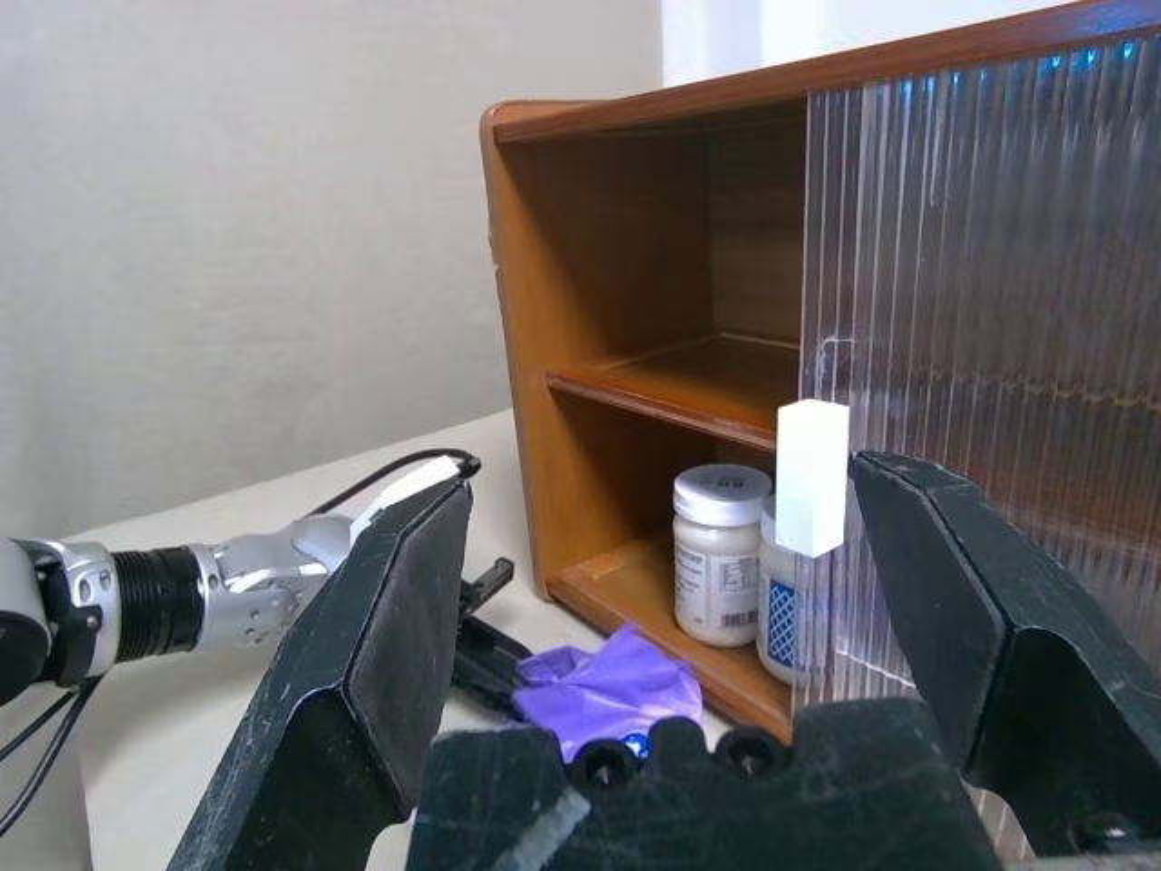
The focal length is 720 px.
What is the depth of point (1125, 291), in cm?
19.2
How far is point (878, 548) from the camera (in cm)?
9.9
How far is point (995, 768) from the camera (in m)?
0.073
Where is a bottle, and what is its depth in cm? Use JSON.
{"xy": [719, 498], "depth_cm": 35.3}
